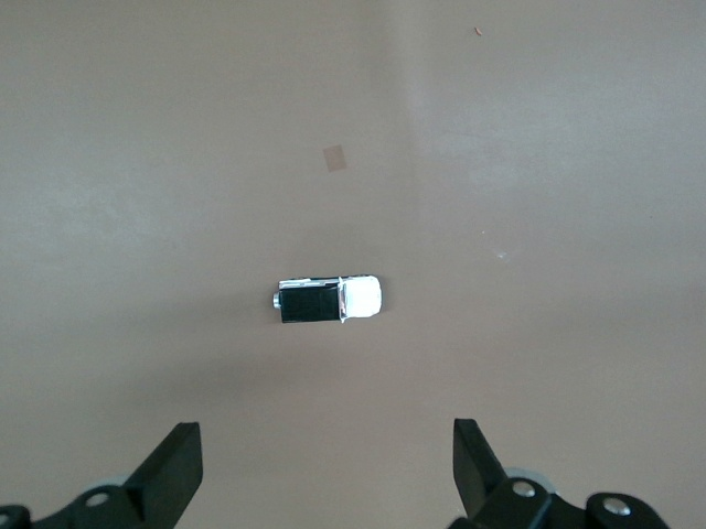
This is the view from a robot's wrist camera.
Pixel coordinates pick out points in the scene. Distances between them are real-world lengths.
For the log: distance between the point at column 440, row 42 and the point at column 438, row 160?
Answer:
14.1cm
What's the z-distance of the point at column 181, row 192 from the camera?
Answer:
54.0cm
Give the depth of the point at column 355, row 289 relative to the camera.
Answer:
52.8cm
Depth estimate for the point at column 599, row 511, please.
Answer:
9.4cm
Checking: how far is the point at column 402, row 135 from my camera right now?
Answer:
53.1cm
